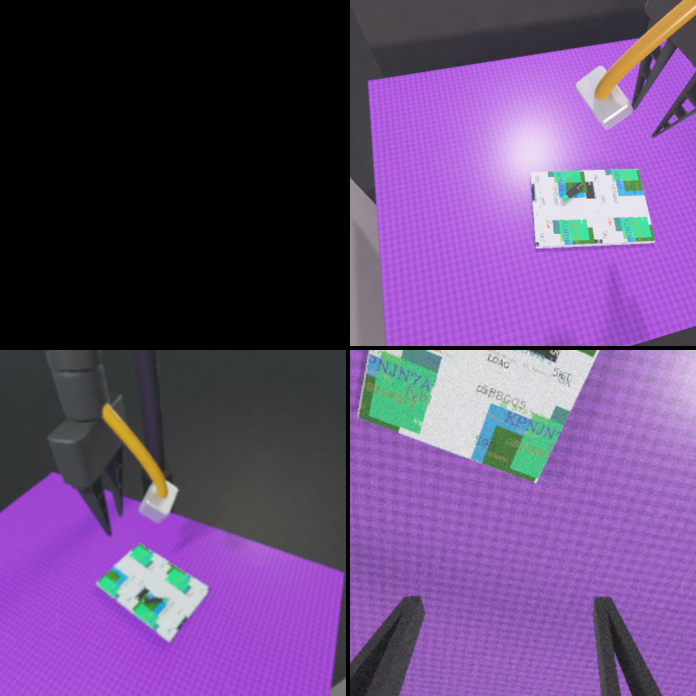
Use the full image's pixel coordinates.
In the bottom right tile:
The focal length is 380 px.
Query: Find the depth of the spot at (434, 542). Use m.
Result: 0.324 m
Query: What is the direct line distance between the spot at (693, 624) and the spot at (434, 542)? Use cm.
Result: 25.7 cm
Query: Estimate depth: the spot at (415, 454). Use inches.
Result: 10.9 in
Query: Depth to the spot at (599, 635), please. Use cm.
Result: 7.5 cm
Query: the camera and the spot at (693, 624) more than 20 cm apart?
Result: yes
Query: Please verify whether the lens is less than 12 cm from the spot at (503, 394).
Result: no
